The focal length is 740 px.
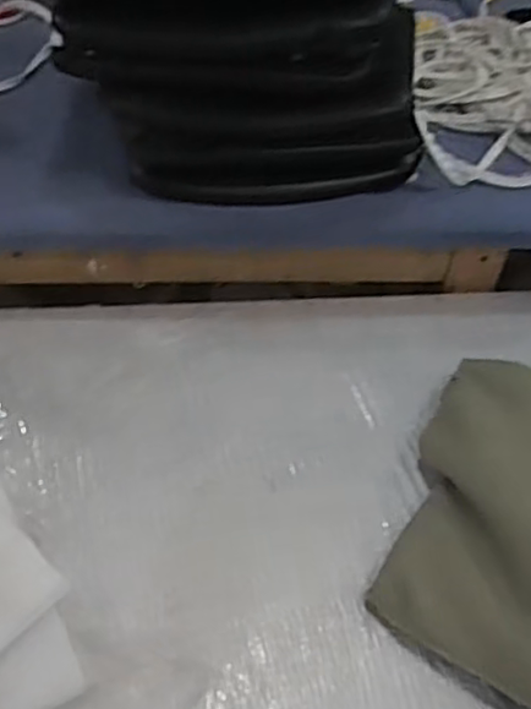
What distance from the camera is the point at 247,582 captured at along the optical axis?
2.684 ft

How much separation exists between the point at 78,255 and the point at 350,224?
421mm

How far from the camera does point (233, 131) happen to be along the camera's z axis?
108.8 cm

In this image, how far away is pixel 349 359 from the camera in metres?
1.101

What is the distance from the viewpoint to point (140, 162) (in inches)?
44.77

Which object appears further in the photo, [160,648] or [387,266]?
[387,266]

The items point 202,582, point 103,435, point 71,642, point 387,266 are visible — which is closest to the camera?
point 71,642

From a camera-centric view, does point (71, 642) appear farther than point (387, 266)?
No

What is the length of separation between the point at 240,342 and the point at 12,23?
0.913 meters

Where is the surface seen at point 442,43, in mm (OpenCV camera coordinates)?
(319, -561, 1514)

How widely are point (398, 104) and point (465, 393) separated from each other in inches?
16.74

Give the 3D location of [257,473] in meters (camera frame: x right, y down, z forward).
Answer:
(-0.012, 0.155, 0.936)

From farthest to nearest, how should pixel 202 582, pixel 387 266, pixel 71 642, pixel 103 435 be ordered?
pixel 387 266, pixel 103 435, pixel 202 582, pixel 71 642

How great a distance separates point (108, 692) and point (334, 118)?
81.8cm

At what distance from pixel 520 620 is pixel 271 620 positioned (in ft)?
0.846

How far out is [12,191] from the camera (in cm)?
116.5

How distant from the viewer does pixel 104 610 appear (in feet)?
2.539

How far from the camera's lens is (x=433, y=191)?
3.990 feet

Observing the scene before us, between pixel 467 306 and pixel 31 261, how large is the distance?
0.708 meters

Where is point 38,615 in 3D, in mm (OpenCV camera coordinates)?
(-242, 277, 736)

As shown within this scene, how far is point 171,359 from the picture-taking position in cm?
109.3

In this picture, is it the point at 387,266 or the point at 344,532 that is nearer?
the point at 344,532

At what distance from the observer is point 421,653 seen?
76.8cm
